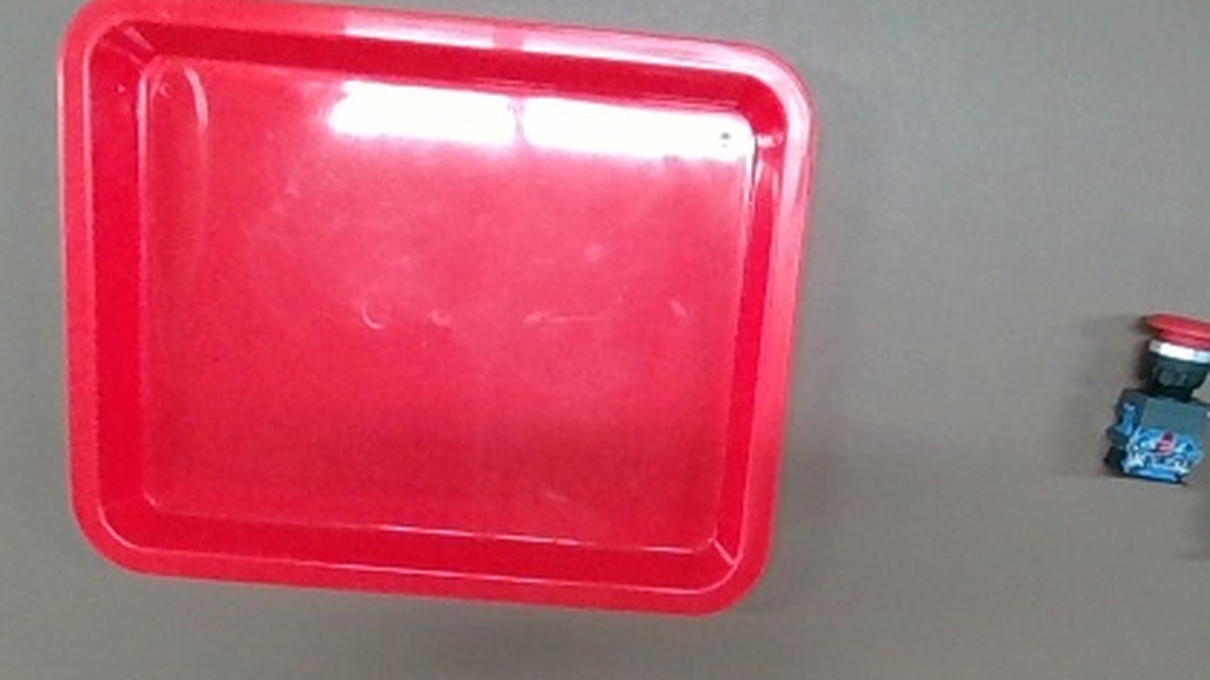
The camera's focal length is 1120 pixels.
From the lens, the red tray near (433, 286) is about 53.3 cm away.
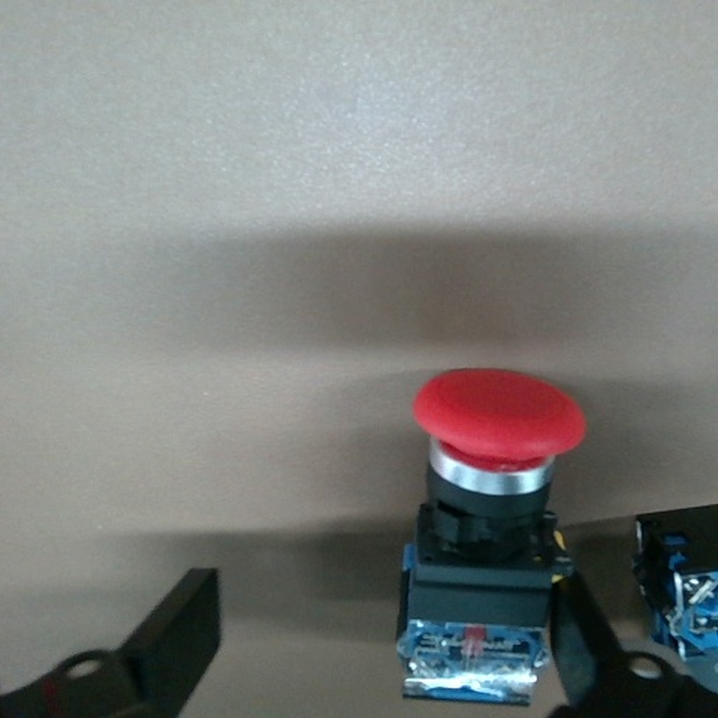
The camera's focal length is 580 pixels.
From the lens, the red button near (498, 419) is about 12.3 cm away.
